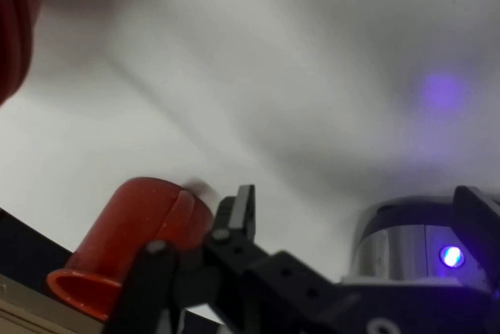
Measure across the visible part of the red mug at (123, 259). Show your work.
Real size ~ 11.5 cm
Edges: (82, 311), (181, 187)
Apparent size = sqrt((181 - 82)**2 + (311 - 187)**2) = 159 px
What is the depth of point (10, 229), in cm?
66.8
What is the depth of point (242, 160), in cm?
23.0
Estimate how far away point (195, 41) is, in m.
0.173
